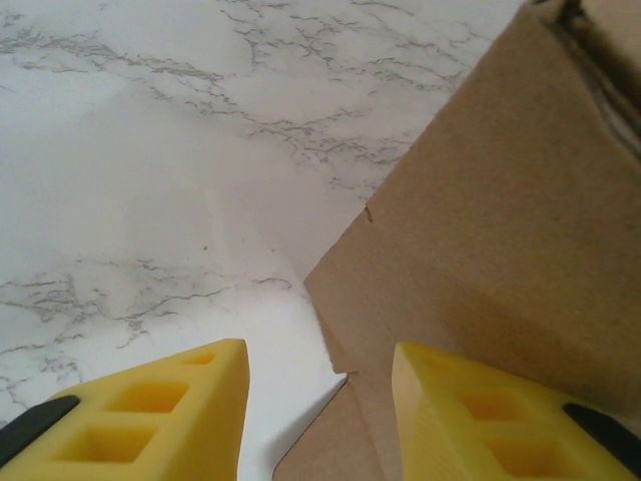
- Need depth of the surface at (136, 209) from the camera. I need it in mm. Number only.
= 183
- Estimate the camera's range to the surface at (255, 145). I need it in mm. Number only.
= 199
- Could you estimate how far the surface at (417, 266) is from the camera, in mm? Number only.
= 96
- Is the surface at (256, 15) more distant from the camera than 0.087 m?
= yes
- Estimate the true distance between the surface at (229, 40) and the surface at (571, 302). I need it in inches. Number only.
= 8.1
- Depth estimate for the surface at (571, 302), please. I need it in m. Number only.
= 0.063
